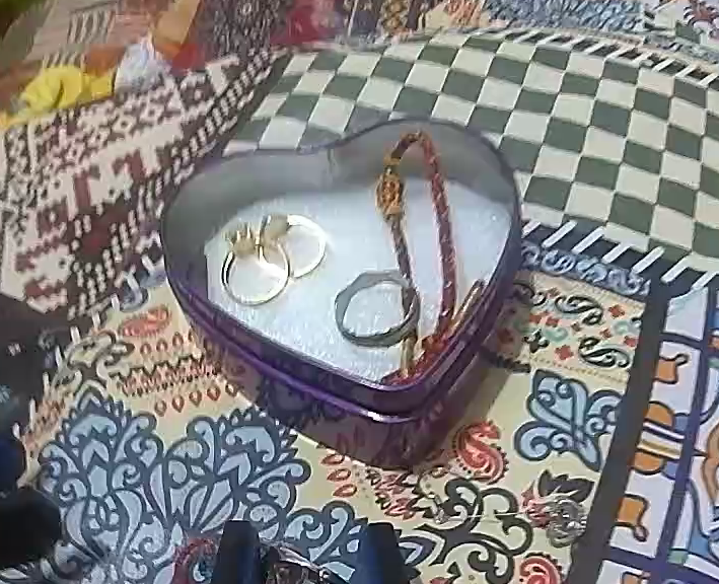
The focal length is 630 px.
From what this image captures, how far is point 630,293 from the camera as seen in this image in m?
0.177

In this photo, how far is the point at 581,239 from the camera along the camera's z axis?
0.191 m

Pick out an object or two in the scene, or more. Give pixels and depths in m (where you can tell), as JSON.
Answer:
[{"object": "silver ring", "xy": [375, 314]}, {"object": "purple heart-shaped tin", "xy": [420, 418], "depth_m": 0.138}, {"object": "braided red-gold bracelet", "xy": [414, 227]}]

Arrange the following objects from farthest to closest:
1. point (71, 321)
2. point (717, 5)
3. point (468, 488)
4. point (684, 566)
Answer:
point (717, 5) → point (71, 321) → point (468, 488) → point (684, 566)

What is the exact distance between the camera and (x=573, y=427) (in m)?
0.150

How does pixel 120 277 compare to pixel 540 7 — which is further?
pixel 540 7

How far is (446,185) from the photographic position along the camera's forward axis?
0.599ft

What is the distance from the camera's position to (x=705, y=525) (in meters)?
0.125

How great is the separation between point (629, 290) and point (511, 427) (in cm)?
6.0

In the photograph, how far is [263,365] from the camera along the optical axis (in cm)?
14.5

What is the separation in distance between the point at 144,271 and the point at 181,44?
0.438 m

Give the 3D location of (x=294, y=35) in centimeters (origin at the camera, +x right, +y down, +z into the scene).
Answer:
(-5.1, -22.2, 50.6)

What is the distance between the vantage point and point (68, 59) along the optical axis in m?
0.863

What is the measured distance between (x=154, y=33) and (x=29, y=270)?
0.476 m

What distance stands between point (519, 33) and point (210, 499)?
0.744 ft

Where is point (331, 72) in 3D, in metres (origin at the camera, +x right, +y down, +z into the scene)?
(-0.010, -0.092, 0.252)

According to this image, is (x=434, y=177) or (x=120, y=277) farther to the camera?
(x=120, y=277)

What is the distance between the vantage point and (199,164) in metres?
0.242
